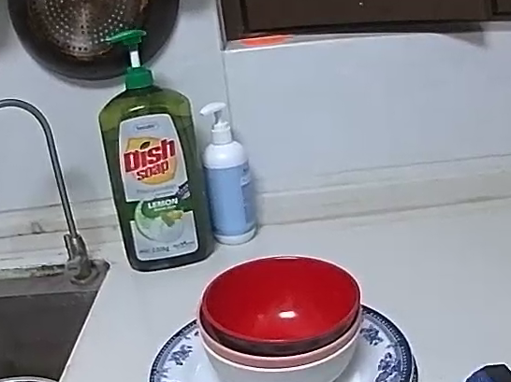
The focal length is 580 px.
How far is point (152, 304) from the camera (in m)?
0.61
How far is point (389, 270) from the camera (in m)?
0.61
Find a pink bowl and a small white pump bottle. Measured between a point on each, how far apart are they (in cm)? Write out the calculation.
Pink bowl: at (232, 353), depth ≈ 38.1 cm
Small white pump bottle: at (229, 178), depth ≈ 68.9 cm
Offset in the image plane ≈ 13.1 cm
Depth offset = 68.9 - 38.1 = 30.8 cm
Total distance = √(offset in the image plane² + depth offset²) = √(13.1² + 30.8²) = 33.5 cm
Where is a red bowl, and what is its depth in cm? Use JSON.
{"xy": [281, 304], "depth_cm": 45.2}
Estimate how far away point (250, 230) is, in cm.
72.4
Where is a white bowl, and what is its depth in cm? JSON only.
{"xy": [279, 379], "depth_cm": 38.0}
